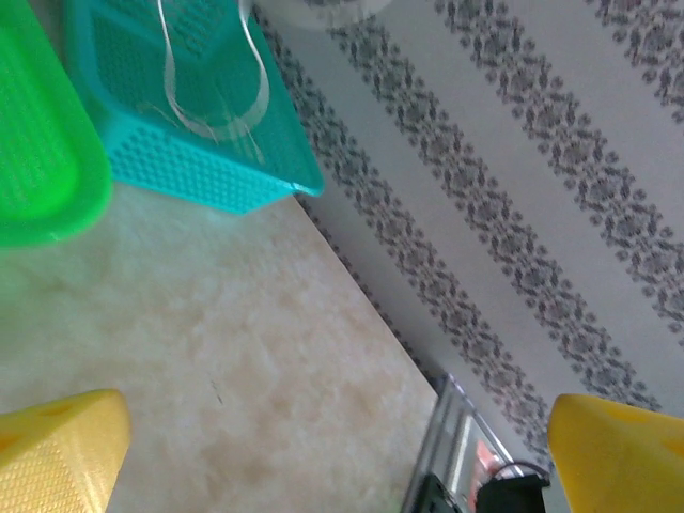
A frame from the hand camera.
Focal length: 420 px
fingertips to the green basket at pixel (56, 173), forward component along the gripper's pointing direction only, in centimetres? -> 19.7
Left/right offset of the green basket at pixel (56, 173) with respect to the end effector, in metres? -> left 0.183
